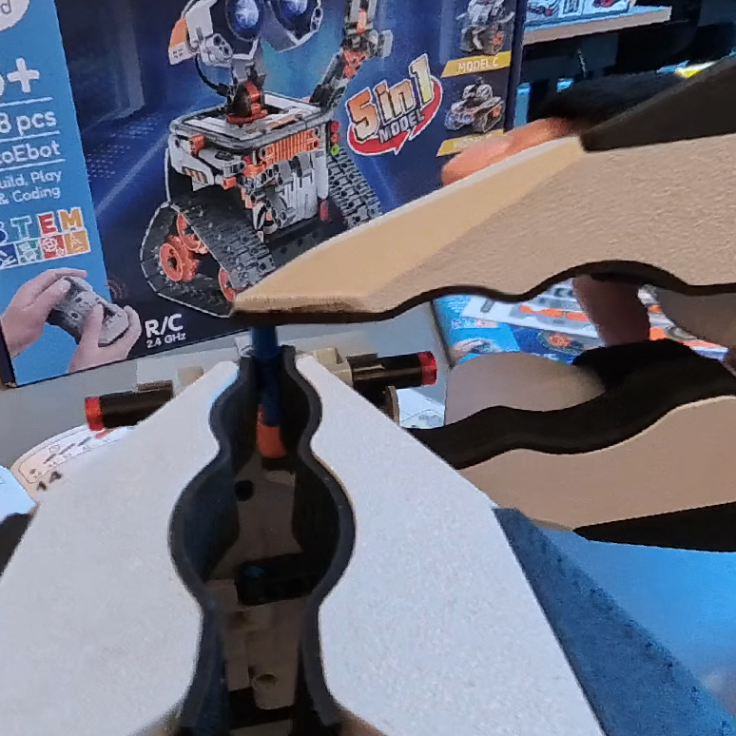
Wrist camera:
From where the picture was taken, the point at (x=81, y=226) is about 38 centimeters away.
The point at (x=156, y=41) lies at a distance from the point at (x=471, y=377) of about 26 centimeters.
Comparing the point at (x=112, y=519) and the point at (x=471, y=377), the smaller distance from the camera belongs to the point at (x=112, y=519).
Seen from the camera, the point at (x=272, y=394) lies at a depth of 14 centimeters.
The z-distance from the camera to the point at (x=620, y=695) is 7 centimeters.
The distance from the camera to the point at (x=591, y=639) is 8 centimeters.
